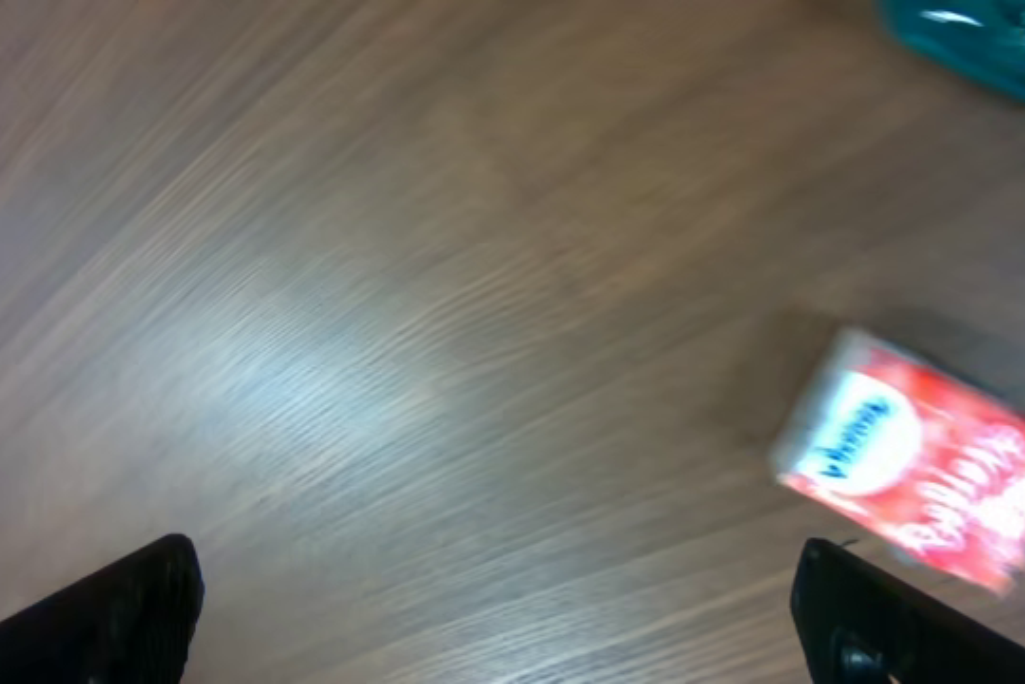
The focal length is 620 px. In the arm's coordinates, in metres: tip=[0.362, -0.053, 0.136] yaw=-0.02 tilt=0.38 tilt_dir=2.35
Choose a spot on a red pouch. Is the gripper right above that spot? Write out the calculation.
Red pouch: pixel (938, 477)
Spot straight below the gripper: (606, 369)
Gap right in the image ≈ 0.099 m
Gap up in the image ≈ -0.018 m
Image right, in the arm's axes = (cos(yaw), sin(yaw)) = (cos(-0.02), sin(-0.02)) = (1.000, -0.020)
Image up, in the arm's axes = (-sin(yaw), cos(yaw)) = (0.020, 1.000)
Move = gap right × image right + gap up × image up = 0.099 × (1.000, -0.020) + (-0.018) × (0.020, 1.000) = (0.099, -0.020) m
New position = tip + move = (0.362, -0.053) + (0.099, -0.020) = (0.461, -0.073) m
Length of the move = √(0.099² + (-0.020)²) = 0.101 m
Lined up (within 0.02 m)? 0.101 ≥ 0.02, so no
